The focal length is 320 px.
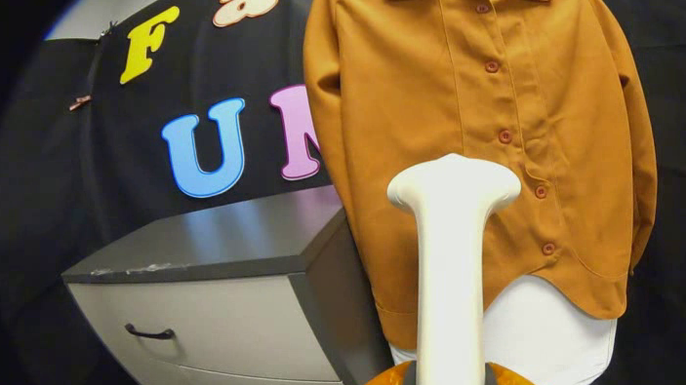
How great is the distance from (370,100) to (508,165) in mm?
191

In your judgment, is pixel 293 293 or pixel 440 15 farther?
pixel 440 15

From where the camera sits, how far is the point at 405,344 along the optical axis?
0.393 metres

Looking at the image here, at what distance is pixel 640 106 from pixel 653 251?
1.793 ft

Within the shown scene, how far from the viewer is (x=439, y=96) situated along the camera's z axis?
361 mm

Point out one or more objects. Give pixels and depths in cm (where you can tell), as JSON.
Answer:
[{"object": "brown button-up shirt", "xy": [487, 118], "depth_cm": 35.2}, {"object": "dark handle", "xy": [133, 330]}, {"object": "grey drawer cabinet", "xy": [222, 304], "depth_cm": 30.1}, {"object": "white form", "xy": [549, 337], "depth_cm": 33.4}, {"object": "white garment steamer", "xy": [451, 295], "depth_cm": 12.2}]

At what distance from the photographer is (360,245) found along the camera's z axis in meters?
0.393

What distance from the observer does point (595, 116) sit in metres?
0.316

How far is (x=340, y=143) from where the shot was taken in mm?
385

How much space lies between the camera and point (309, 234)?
0.302m

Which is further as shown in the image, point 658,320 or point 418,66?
point 658,320

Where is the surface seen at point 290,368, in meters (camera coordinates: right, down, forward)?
(-0.079, 0.223, 0.315)

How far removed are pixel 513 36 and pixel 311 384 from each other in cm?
56.0

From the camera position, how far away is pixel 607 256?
30.7 cm

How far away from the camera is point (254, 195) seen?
3.287ft

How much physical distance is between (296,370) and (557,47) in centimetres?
57.0

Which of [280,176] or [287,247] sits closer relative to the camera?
[287,247]

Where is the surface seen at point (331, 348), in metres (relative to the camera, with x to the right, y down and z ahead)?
(-0.023, 0.176, 0.288)
